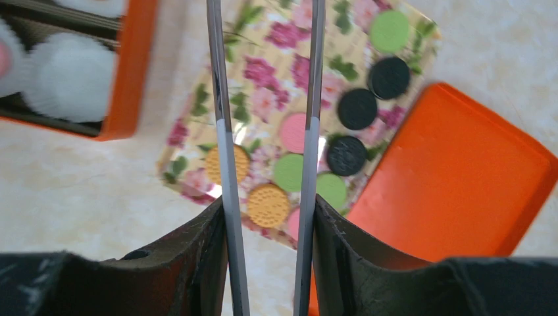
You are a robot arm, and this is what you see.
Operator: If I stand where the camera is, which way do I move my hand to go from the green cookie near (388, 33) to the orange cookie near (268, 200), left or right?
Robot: left
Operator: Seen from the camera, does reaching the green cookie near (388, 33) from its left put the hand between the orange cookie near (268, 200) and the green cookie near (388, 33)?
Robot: yes
